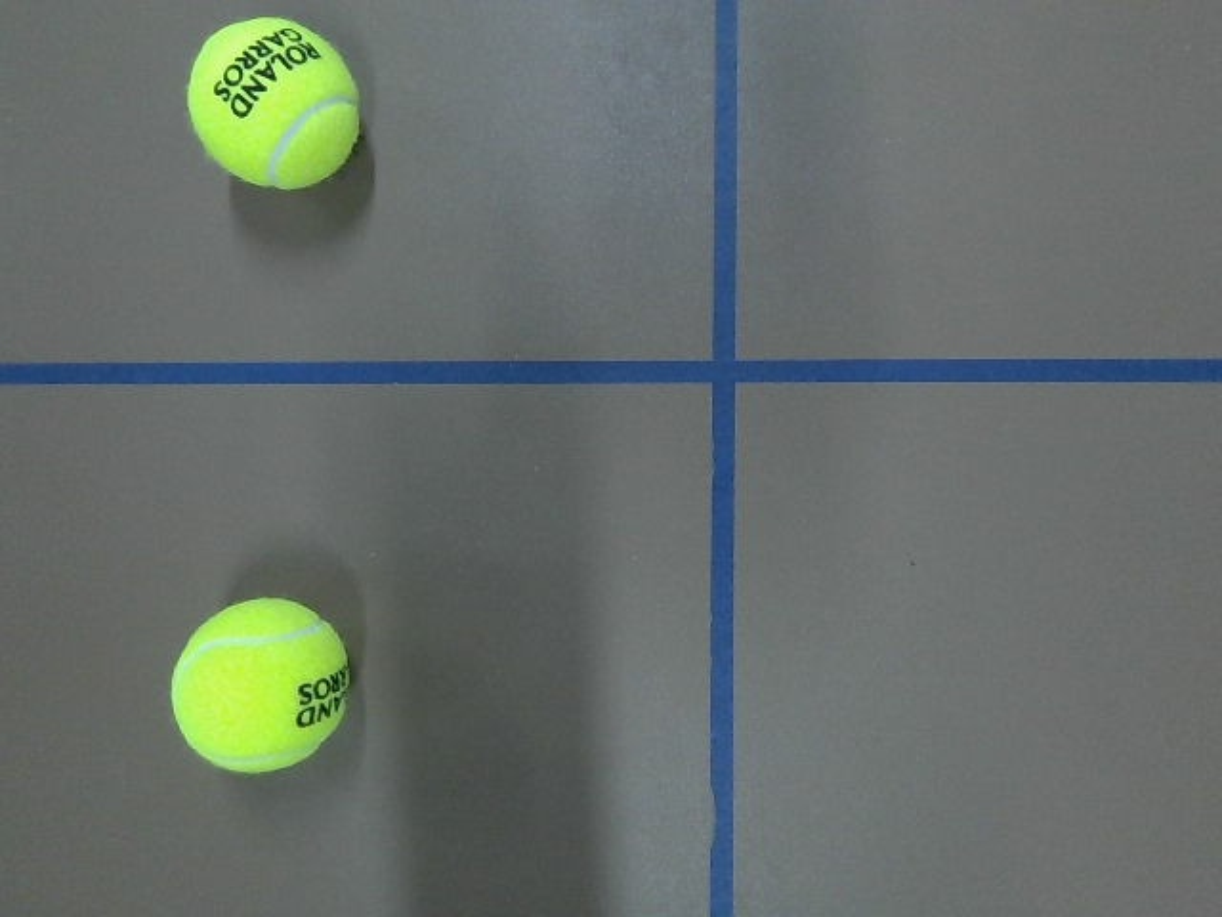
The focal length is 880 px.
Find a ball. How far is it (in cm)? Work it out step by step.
Position in the image: (260, 679)
Edge pixels: (261, 598), (261, 772)
Apparent size = 772 - 598 = 174 px
True size ~ 6.7 cm
Depth = focal length * true size / apparent size = 880 * 6.7 / 174 = 33.9 cm
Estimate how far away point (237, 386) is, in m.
0.409
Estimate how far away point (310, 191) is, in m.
0.412
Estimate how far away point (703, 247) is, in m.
0.398
